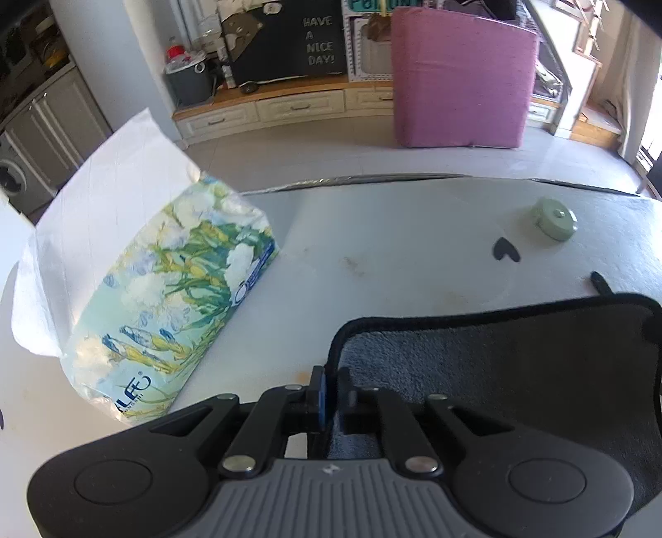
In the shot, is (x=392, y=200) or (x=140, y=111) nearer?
(x=392, y=200)

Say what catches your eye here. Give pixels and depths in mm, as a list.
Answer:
- towel (497,364): 182 mm
- white table (393,232): 251 mm
- floral tissue pack (166,306): 165 mm

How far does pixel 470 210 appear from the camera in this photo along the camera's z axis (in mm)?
256

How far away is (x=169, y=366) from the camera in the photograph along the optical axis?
16.5 centimetres

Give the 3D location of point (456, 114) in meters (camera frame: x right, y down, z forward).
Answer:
(0.620, -0.913, 1.216)

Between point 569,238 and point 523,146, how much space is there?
172.0 centimetres

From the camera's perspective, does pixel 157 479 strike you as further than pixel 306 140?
No

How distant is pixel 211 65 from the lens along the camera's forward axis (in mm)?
1294

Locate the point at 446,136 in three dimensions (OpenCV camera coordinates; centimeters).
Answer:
(59.9, -84.0, 133.6)

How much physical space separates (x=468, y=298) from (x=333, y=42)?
159.8 centimetres

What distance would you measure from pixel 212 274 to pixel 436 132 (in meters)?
1.529

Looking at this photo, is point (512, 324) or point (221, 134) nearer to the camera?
point (512, 324)

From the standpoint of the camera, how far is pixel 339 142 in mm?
1443

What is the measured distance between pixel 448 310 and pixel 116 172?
0.247 metres

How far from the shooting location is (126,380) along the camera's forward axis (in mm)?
148

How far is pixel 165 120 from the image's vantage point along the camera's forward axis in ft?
4.566

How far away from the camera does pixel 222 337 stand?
221 millimetres

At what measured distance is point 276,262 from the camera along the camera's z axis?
0.247m
